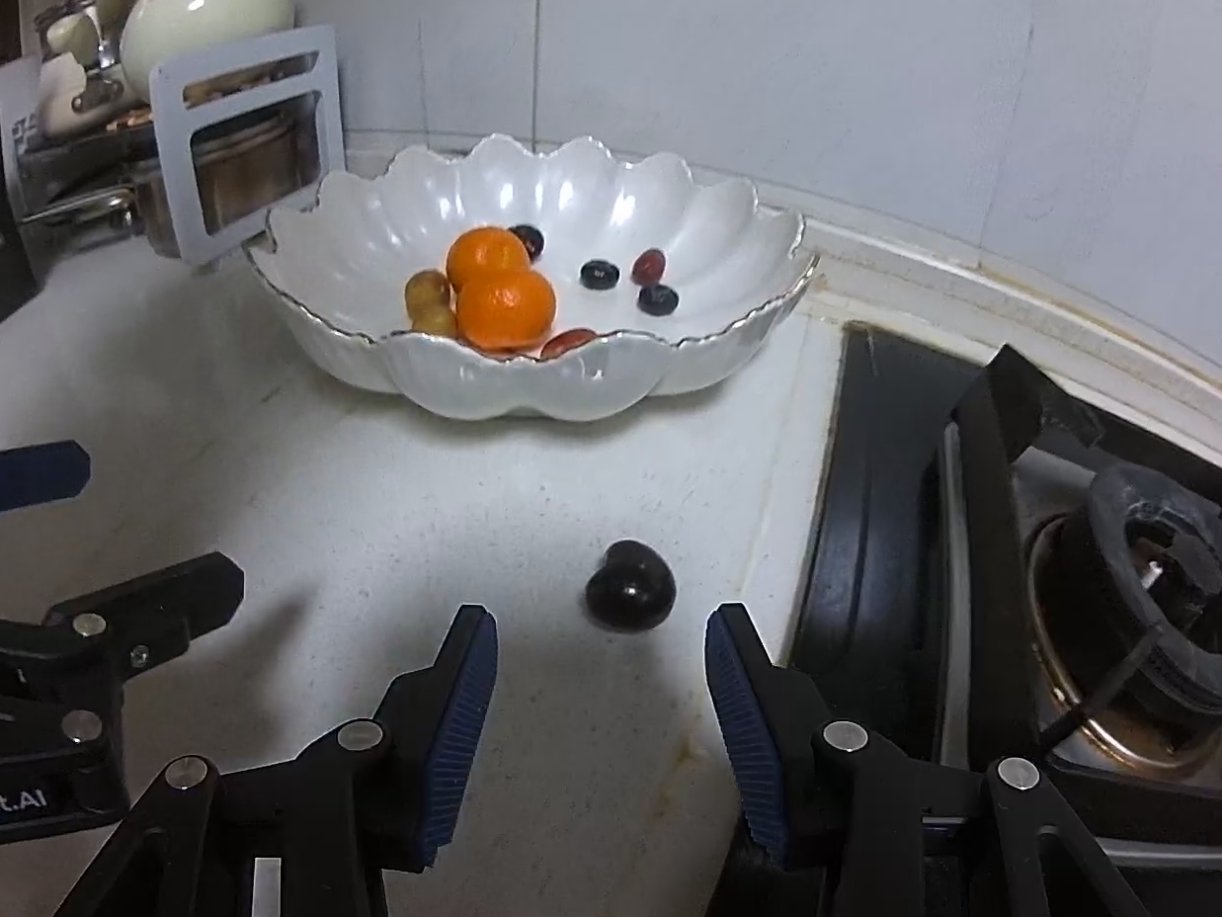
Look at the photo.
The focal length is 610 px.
Query: If the photo were rotated 180 degrees, which side of the gas stove seen at x=1116, y=596 would the cream teapot seen at x=207, y=13 be on, left or right?
Result: right
Query: To tow the gas stove seen at x=1116, y=596 toward the nearer side edge of the picture, do you pull it right?
Result: yes
Query: To make the cream teapot seen at x=207, y=13 bump the dark plum seen at x=629, y=581 by a sideways shove, should the shove go rightward or leftward, as the camera sees it?
Result: rightward
